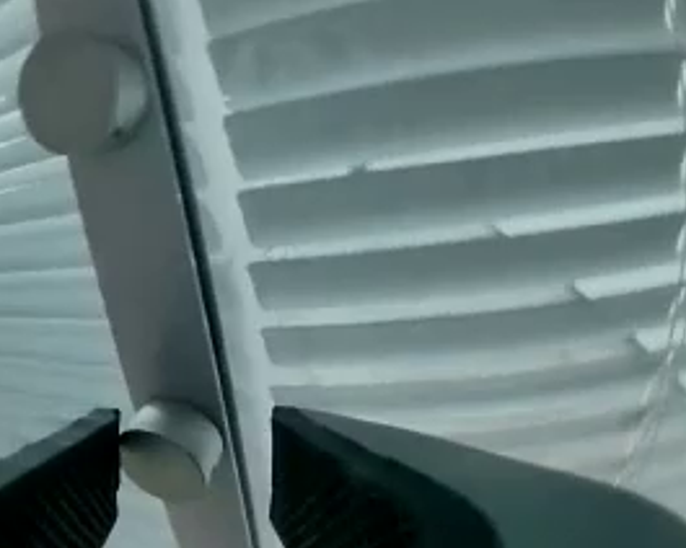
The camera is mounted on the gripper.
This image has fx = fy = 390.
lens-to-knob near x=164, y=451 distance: 100 mm.
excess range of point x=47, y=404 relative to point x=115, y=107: 77 mm.
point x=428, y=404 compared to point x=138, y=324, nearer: Point x=138, y=324.
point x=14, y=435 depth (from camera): 159 mm.
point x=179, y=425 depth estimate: 105 mm.
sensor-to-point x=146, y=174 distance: 86 mm.
